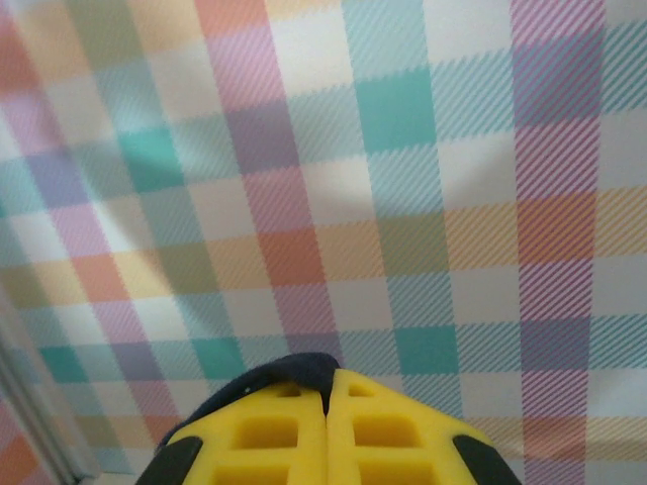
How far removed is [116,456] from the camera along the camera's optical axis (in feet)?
2.816

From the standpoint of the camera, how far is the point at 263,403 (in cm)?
7.4

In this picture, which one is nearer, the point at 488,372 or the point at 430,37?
the point at 430,37

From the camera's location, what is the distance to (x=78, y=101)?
55.6cm

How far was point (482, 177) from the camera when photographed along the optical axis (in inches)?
19.14

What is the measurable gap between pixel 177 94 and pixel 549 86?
45.2cm

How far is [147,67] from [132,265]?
309 millimetres

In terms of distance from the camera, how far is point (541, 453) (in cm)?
62.6

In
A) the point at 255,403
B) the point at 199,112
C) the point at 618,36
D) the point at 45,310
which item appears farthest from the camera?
the point at 45,310

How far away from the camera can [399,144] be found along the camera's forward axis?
19.35 inches

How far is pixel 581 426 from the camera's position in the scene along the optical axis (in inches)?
23.39

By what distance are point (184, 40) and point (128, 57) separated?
8.5 cm

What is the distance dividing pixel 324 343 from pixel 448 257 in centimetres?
23.7

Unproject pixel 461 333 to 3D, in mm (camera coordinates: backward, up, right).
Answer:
(-575, -131, 207)

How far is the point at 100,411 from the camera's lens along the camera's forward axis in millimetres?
813

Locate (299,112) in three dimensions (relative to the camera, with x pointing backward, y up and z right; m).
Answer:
(-0.501, 0.166, -0.024)

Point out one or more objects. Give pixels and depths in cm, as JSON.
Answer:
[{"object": "plaid wall", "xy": [404, 152], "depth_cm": 49.4}]
